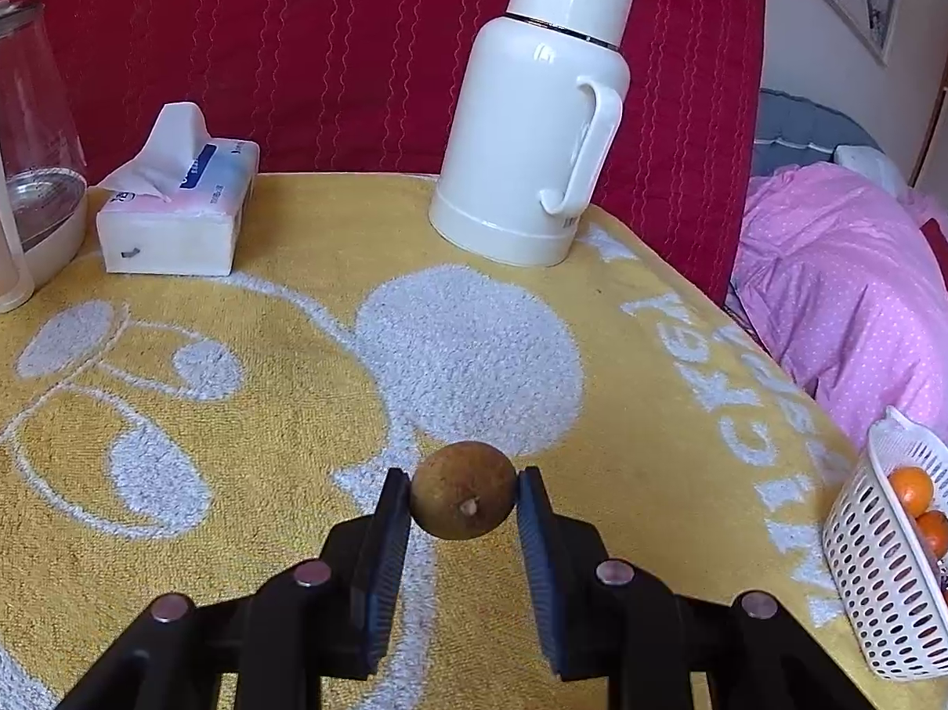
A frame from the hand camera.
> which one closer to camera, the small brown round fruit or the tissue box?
The small brown round fruit
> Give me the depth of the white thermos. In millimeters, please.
295mm
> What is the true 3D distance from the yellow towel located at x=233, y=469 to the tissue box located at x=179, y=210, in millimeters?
163mm
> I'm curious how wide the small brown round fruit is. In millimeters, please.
26mm
